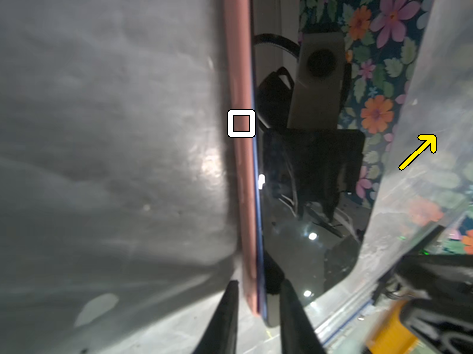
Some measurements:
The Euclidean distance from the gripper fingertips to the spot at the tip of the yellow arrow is 177 mm.
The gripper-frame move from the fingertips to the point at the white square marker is 5 mm left, 75 mm up and 2 mm back.
